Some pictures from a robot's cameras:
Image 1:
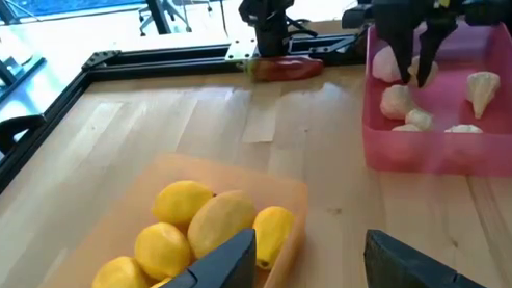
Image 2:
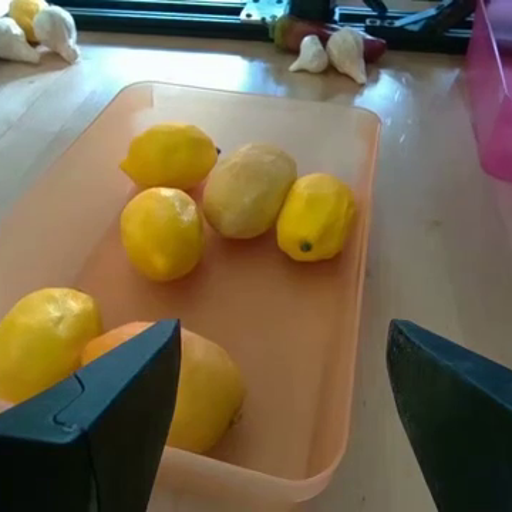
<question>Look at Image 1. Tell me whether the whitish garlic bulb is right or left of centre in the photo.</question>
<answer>Right</answer>
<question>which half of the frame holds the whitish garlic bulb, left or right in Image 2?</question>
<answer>Left</answer>
